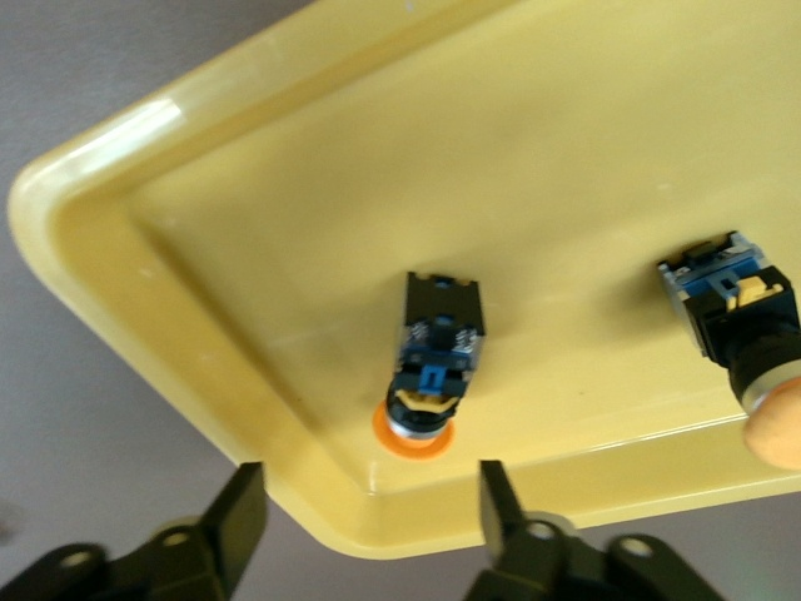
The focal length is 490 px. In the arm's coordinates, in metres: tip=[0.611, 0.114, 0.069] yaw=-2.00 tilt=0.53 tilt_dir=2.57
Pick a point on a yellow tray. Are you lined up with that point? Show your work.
Yellow tray: pixel (535, 149)
Going straight down, the gripper lands at: (390, 342)
Offset right in the image ~ 0.050 m
Offset up in the image ~ 0.090 m
Image right, in the arm's axes = (cos(yaw), sin(yaw)) = (cos(-2.00), sin(-2.00)) = (-0.416, -0.909)
Image up, in the arm's axes = (-sin(yaw), cos(yaw)) = (0.909, -0.416)
Move = offset right * image right + offset up * image up = 0.050 * (-0.416, -0.909) + 0.090 * (0.909, -0.416) = (0.061, -0.083) m
New position = tip + move = (0.611, 0.114) + (0.061, -0.083) = (0.672, 0.031) m
Distance to move = sqrt(0.061**2 + (-0.083)**2) = 0.103 m
Lined up (within 0.02 m)? 0.103 >= 0.02, so no
